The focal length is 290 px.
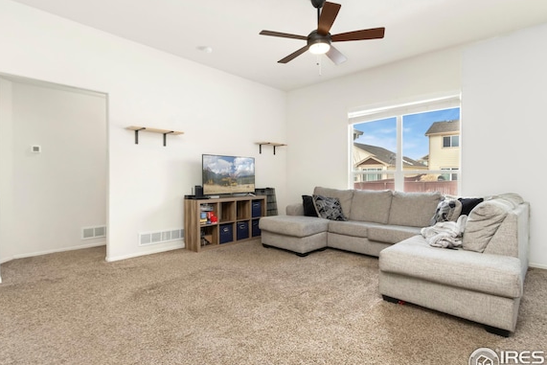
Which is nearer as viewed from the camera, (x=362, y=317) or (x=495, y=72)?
(x=362, y=317)

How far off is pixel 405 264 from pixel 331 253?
185 cm

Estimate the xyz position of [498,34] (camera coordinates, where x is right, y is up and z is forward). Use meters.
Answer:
(2.80, 1.84, 3.53)

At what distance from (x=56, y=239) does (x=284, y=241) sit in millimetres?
3354

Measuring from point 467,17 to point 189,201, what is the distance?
4180mm

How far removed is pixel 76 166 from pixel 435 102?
551cm

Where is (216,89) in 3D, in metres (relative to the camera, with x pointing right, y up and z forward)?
(-0.95, 1.57, 4.91)

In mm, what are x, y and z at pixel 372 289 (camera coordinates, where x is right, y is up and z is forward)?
(936, -1015, 2730)

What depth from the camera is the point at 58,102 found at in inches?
172

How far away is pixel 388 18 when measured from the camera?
10.5 feet

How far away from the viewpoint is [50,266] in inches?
140

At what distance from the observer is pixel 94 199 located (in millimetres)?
4720

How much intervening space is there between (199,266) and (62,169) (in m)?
2.74

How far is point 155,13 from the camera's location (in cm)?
323

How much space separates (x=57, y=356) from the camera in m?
1.75

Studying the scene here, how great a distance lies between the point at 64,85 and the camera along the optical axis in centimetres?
344

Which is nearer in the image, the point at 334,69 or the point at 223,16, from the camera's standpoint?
the point at 223,16

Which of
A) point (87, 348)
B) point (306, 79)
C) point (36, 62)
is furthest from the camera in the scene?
point (306, 79)

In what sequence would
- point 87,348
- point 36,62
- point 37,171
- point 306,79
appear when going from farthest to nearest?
point 306,79 > point 37,171 > point 36,62 > point 87,348

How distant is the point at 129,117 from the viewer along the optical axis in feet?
12.9

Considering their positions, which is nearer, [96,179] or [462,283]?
[462,283]

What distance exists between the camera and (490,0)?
2838mm

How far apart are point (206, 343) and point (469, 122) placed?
4.03m
